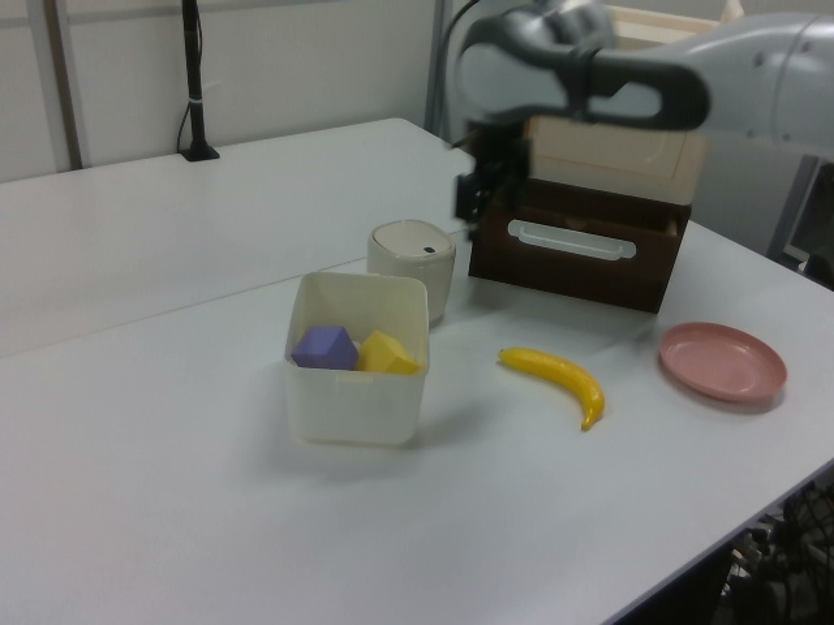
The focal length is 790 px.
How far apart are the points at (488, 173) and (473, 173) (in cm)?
1.8
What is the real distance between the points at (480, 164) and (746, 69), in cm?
37.4
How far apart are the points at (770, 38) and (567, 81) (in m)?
0.167
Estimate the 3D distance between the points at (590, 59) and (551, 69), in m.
0.038
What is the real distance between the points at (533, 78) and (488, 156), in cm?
22.2
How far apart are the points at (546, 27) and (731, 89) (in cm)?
19.6
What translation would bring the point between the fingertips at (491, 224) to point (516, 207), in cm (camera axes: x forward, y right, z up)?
1.7, 3.5, 2.5
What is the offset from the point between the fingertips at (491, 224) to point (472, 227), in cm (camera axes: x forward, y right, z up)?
-5.6, -3.0, -0.9
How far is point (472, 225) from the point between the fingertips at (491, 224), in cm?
6.5
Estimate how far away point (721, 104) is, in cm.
65.5
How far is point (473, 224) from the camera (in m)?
0.998
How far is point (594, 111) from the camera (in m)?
0.710
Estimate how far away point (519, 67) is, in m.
0.733
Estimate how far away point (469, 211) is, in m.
0.965
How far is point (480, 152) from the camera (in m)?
0.951
